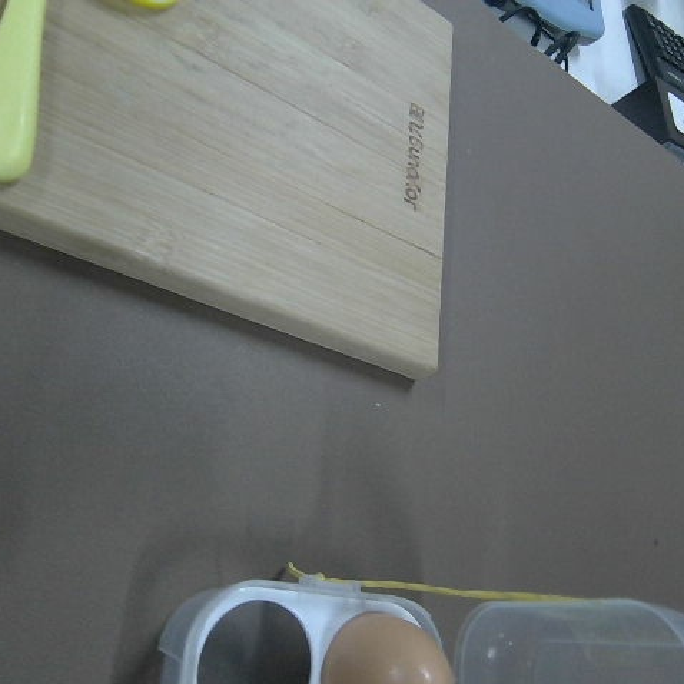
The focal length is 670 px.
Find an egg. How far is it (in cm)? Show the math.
Position in the image: (379, 650)
Opposite edges: (328, 649), (441, 649)
Size in the image = 441 − 328 = 113 px
Real size ≈ 3.9 cm
Distance from the camera = focal length × real size / size in the image = 670 × 3.9 / 113 = 23.1 cm
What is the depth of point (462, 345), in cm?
36.4
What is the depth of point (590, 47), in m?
0.744
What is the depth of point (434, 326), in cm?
33.2
